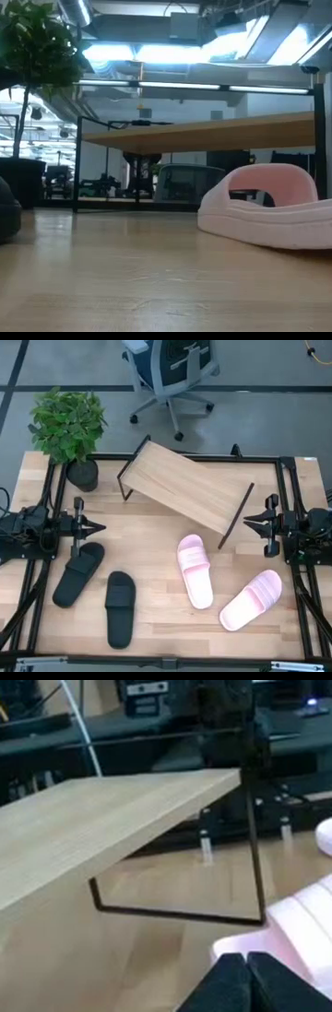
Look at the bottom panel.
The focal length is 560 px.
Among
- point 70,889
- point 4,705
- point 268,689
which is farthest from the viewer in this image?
point 4,705

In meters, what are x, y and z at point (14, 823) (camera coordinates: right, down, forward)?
(-0.116, -0.017, 0.444)

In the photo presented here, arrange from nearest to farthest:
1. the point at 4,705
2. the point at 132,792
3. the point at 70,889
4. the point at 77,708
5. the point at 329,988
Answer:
the point at 70,889
the point at 329,988
the point at 132,792
the point at 77,708
the point at 4,705

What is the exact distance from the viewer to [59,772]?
1.12 metres

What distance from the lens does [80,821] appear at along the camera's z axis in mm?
402

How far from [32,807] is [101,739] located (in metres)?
0.62

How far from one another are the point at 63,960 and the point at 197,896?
16.3 centimetres

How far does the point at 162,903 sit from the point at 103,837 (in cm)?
27.1

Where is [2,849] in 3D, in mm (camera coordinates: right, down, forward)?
(-107, 3, 375)

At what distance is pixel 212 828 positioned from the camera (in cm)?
75.5

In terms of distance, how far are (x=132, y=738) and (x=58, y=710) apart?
9.75 inches

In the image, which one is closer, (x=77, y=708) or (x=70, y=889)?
(x=70, y=889)

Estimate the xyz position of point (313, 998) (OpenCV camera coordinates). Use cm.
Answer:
(2.2, 2.2, 8.0)

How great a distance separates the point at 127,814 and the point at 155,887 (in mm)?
277

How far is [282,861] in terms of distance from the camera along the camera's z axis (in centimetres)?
66.4

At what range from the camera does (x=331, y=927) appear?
14.90 inches

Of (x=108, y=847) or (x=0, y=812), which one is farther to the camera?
(x=0, y=812)

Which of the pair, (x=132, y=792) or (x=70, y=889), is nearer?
(x=70, y=889)

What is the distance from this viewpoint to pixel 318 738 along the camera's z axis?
3.240 feet

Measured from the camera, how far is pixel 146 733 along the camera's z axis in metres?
1.08

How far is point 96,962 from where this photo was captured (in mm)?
516

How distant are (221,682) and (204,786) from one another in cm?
12.5

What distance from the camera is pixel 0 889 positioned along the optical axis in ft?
0.98
